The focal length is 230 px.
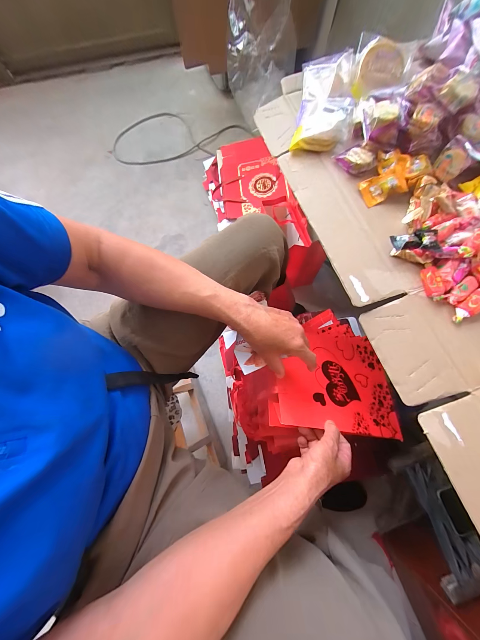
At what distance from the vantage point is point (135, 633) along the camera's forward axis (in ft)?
0.61

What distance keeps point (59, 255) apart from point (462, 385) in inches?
19.59

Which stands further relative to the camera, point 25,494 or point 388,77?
point 388,77

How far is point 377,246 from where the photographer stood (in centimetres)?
34.7

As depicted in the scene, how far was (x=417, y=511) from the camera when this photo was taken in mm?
599

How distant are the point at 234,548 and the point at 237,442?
35.7 centimetres

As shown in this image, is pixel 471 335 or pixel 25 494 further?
pixel 471 335

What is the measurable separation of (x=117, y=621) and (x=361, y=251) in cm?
48.8

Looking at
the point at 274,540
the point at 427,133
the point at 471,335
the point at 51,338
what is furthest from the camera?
the point at 427,133

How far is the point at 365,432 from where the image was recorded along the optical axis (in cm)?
39.1

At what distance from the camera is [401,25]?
71.2 cm

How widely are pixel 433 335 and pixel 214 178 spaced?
0.97 metres

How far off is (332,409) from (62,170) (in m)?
1.30

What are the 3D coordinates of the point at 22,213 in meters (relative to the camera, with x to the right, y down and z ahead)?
(-0.208, -0.102, 0.217)

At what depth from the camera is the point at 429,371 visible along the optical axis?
29.7 cm

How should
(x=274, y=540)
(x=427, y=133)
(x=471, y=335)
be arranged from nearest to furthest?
(x=274, y=540)
(x=471, y=335)
(x=427, y=133)

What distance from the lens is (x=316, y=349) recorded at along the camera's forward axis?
0.46 m

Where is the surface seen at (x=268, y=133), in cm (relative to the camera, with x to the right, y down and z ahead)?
(5.8, -37.7, 45.8)

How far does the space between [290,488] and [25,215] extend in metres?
0.42

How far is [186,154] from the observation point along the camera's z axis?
1.04 meters

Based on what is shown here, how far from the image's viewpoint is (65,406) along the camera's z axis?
0.20 metres

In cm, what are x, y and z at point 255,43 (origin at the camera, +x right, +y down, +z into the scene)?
(5.6, -97.0, 79.7)

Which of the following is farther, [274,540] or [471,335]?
[471,335]
